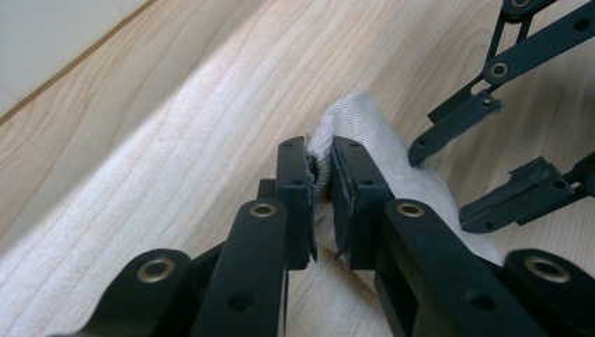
(1) Pick the farther one: the cloth seen at 365,120 or the spot at 126,87.
Solution: That's the spot at 126,87.
(2) For the spot at 54,212 and the spot at 351,263, how much farther from the camera is the first? (Unit: cm)
Solution: About 3.1 cm.
(3) The spot at 352,48 is less than 30 cm from camera, true? (yes/no)
Solution: Yes
